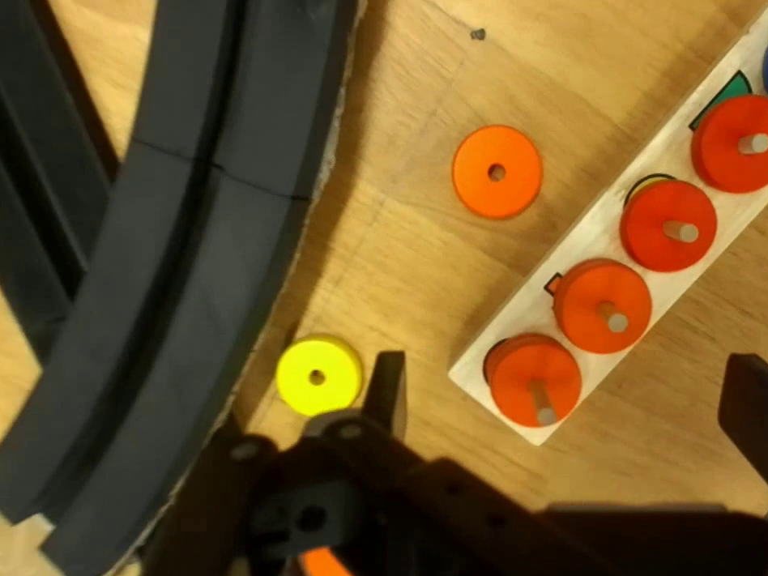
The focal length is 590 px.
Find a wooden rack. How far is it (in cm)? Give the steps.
Location: (598, 235)
Edge pixels: (626, 167), (720, 253)
Span in pixels = sqrt((720 - 626)^2 + (253 - 167)^2) = 127 px
Real span ≈ 5.3 cm
Depth = focal length * real span / span in pixels = 590 * 5.3 / 127 = 24.6 cm
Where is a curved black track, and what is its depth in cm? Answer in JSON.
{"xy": [258, 163], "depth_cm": 20.5}
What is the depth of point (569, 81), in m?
0.244
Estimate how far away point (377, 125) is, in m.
0.249
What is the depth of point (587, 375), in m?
0.256
